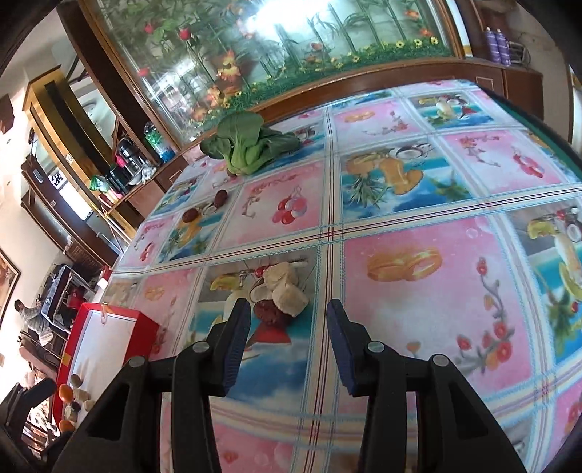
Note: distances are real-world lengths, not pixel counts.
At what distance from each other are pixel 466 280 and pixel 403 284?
0.150 feet

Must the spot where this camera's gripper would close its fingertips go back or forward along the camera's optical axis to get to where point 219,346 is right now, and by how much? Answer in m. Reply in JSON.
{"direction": "back", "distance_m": 0.053}

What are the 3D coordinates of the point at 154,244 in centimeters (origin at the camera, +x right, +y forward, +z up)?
(-24.7, 36.2, 0.3)

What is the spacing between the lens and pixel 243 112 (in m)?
0.30

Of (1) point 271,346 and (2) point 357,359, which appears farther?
(1) point 271,346

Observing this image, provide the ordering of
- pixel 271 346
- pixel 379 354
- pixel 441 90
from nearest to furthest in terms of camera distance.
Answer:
pixel 379 354
pixel 271 346
pixel 441 90

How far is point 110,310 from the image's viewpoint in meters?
0.24

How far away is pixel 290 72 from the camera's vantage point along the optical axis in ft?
3.01

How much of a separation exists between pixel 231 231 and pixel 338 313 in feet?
0.64

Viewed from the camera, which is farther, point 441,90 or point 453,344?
point 441,90

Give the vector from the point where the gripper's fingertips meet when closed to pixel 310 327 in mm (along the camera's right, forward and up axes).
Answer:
(14, 13, -18)

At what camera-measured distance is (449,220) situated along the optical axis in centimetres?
14.2

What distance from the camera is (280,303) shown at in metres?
0.14

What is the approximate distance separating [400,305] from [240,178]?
1.042 ft

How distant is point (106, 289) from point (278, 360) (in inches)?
16.02

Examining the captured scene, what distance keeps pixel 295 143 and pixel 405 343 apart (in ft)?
0.99

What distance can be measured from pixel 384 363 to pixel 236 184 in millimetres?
341

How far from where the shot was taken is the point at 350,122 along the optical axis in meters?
0.32

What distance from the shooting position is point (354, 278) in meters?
0.15

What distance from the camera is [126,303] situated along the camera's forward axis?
27.9 cm

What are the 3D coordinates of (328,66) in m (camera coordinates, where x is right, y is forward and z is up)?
(0.204, 0.853, 0.906)

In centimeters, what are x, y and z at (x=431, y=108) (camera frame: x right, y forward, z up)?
(23.4, 25.7, 22.4)

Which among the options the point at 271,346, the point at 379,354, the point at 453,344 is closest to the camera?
the point at 379,354

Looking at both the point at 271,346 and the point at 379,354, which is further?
the point at 271,346

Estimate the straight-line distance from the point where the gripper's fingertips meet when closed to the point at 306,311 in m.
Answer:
0.03

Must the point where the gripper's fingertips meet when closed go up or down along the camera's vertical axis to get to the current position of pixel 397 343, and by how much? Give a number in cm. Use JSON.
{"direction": "down", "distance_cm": 2.0}

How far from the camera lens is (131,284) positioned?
1.014 ft
